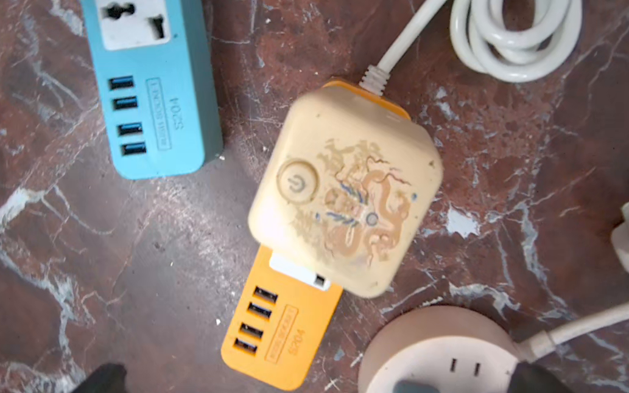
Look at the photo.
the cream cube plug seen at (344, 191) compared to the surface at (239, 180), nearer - the cream cube plug seen at (344, 191)
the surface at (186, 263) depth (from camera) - 26 cm
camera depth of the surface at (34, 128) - 24 cm
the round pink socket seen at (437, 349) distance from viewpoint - 23 cm
